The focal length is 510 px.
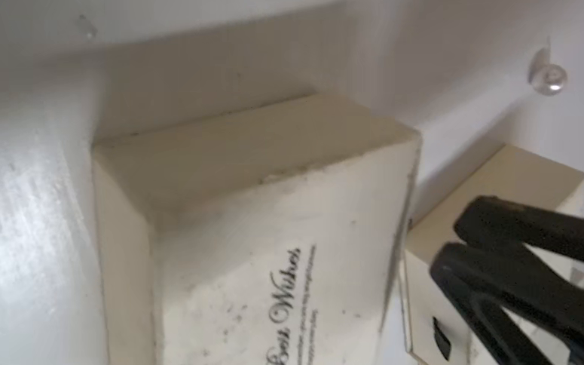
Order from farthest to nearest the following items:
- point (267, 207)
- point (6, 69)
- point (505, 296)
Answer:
point (505, 296), point (267, 207), point (6, 69)

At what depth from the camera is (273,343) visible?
0.460ft

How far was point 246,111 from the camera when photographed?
14.4 cm

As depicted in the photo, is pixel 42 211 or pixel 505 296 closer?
pixel 42 211

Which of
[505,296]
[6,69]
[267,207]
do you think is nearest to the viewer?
[6,69]

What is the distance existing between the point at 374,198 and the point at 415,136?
1.9 centimetres

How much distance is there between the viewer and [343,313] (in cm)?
15.7

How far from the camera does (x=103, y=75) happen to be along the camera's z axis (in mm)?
111

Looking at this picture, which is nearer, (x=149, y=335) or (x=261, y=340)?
(x=149, y=335)

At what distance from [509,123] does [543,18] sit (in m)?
0.05

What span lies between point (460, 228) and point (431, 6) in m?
0.07

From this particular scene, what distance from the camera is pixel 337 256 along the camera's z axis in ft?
0.47

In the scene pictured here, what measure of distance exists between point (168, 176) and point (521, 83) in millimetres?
204

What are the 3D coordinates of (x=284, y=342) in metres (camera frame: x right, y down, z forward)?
(-0.004, 0.041, 0.144)

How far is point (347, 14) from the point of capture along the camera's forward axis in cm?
15.9

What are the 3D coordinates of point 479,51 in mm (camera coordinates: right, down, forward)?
(73, -51, 222)

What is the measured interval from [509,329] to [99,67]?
0.454 feet

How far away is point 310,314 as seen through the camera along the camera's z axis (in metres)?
0.15

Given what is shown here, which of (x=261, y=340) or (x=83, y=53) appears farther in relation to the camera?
(x=261, y=340)

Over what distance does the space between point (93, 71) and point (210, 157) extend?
0.110ft

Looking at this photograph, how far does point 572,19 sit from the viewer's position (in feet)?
0.89

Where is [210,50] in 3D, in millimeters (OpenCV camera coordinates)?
(-22, -32, 129)

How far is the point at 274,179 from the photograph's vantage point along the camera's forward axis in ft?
0.39
